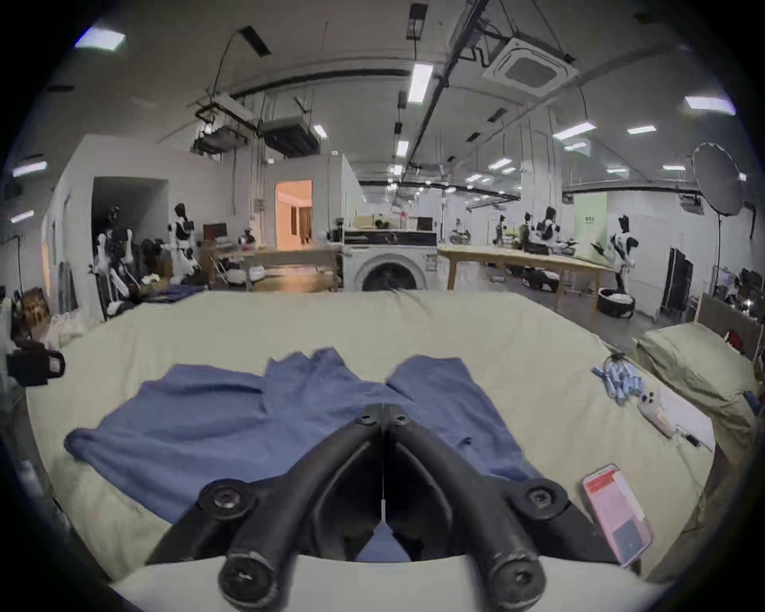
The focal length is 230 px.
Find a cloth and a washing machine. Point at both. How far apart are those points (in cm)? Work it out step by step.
Cloth: pixel (197, 426), depth ≈ 23.6 cm
Washing machine: pixel (381, 260), depth ≈ 135.1 cm
Gap across the image ≈ 53.5 cm
Depth gap = 135.1 - 23.6 = 111.5 cm
Straight-line distance = sqrt(gap across the image^2 + depth gap^2) = sqrt(53.5^2 + 111.5^2) = 123.7 cm
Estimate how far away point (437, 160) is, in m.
7.74
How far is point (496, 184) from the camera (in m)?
7.30
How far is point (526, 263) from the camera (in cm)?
132.5
